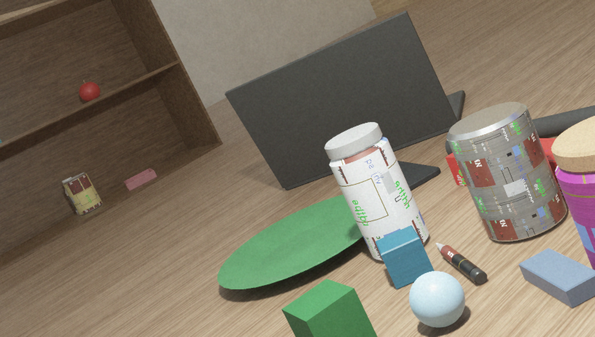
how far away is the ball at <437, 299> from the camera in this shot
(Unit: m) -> 0.497
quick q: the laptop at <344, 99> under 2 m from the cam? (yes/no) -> Yes
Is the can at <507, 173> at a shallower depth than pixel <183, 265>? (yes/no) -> Yes
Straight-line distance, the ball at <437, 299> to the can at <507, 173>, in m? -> 0.141
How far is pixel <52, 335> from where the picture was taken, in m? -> 0.977
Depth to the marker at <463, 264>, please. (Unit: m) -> 0.575
